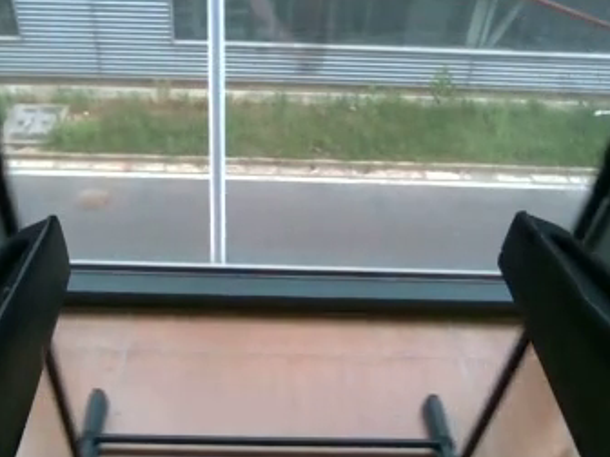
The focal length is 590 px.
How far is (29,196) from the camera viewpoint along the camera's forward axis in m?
1.236

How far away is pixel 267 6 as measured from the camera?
107.9 centimetres

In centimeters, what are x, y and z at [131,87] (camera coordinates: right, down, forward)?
(-34.1, -27.5, 113.8)

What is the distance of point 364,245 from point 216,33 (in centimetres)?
59.7

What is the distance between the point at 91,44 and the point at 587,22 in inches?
35.75

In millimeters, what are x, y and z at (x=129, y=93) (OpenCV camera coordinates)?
(-347, -266, 1146)

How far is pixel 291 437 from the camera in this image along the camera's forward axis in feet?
3.108

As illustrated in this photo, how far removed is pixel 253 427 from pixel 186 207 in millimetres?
533

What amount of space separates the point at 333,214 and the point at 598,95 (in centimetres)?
57.7

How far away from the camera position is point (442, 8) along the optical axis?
3.642 ft

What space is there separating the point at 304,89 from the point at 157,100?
0.291 meters

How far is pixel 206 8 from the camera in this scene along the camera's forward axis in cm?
106.4

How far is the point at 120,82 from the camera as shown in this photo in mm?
1128

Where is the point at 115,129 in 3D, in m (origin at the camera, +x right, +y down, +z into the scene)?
(-0.391, -0.203, 1.187)

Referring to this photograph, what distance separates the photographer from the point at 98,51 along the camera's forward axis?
42.88 inches

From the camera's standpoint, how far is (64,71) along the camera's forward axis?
110.5 centimetres

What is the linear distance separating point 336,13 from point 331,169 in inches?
12.86

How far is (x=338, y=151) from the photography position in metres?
1.275
